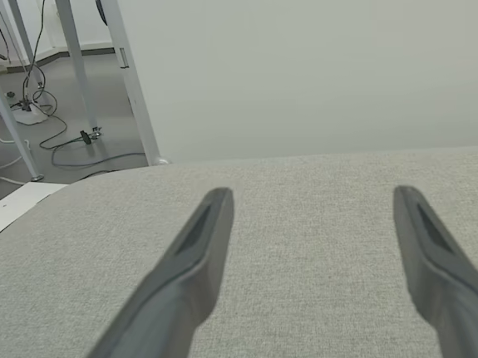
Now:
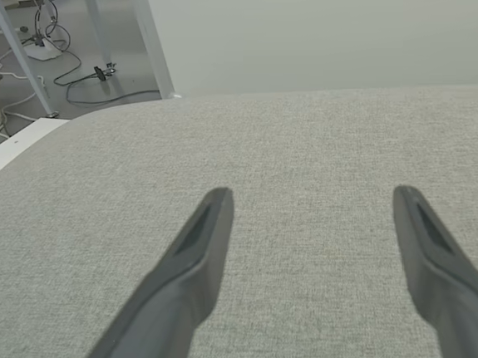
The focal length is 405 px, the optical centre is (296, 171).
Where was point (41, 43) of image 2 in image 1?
[27, 108]
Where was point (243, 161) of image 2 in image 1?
hidden
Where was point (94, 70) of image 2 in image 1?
[80, 133]
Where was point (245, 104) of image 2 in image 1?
[225, 170]
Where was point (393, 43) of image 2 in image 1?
[357, 111]
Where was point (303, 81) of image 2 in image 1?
[279, 145]
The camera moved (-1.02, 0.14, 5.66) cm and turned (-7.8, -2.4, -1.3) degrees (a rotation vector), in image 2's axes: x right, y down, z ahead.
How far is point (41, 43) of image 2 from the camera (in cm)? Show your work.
Same point in image 1: (27, 108)
Lens distortion: small
With the camera's turn undone = (27, 108) rotated by (7.8, 2.4, 1.3) degrees = (45, 46)
Disparity in x = 45 - 41 = 4 px, too small to triangulate
Depth by eye ≈ 185.9 cm
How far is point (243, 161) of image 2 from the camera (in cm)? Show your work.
Same point in image 1: hidden, so can't triangulate
Depth by eye ≈ 31.9 cm
